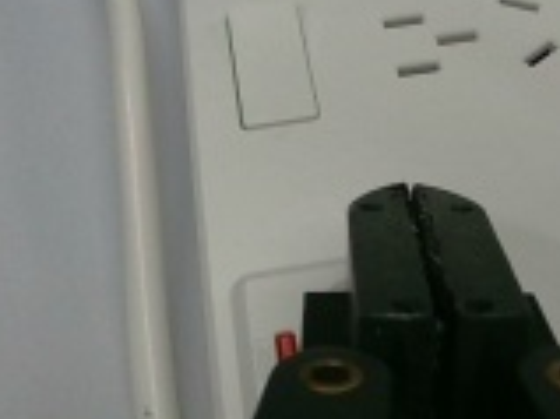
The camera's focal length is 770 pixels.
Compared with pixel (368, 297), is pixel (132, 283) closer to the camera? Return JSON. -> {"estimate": false}
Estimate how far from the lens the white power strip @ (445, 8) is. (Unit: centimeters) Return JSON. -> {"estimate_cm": 14.5}
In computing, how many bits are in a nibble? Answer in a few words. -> Four bits.
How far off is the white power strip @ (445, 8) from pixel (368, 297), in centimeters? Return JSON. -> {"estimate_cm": 8.7}
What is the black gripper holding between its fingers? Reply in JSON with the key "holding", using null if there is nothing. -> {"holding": null}
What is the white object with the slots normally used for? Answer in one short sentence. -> It is normally used to plug in electrical devices and give them power.
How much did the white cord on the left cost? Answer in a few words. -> Can't tell from the photo.
